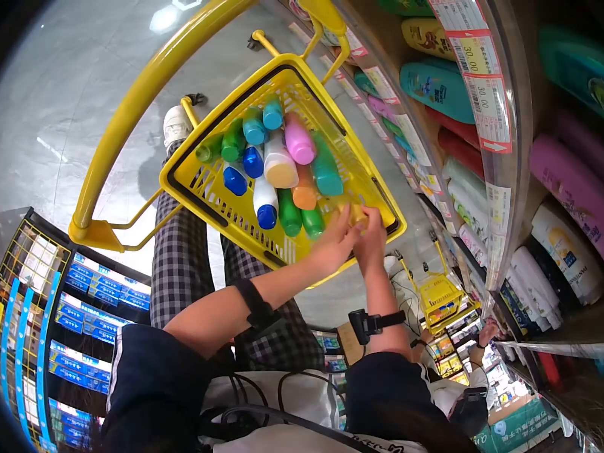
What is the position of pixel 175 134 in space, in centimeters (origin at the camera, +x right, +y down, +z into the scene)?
(-41.5, -30.1, 63.2)

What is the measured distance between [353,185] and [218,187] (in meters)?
0.351

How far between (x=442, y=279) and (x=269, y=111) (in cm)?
158.4

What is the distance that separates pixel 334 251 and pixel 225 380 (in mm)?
273

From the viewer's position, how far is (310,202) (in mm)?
393

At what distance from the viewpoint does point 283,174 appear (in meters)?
0.356

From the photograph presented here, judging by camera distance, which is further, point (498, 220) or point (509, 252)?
point (509, 252)

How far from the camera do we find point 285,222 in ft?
1.458

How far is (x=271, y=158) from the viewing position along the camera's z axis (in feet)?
1.152

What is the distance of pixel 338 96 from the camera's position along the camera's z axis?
72.7cm

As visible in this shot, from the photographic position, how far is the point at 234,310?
25.8 centimetres

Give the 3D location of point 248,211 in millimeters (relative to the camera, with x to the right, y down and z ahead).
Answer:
(-112, -32, 479)

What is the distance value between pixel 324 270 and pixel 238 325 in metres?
0.138

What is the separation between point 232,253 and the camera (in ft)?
1.760

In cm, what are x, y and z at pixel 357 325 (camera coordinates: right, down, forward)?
(10.3, 18.7, 40.1)

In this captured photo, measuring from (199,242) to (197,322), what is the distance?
26.1 cm

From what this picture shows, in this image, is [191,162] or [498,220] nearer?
[498,220]

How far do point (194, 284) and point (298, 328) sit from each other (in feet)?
0.714

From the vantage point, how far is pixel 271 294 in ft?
0.945

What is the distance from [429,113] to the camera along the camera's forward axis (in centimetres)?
39.4
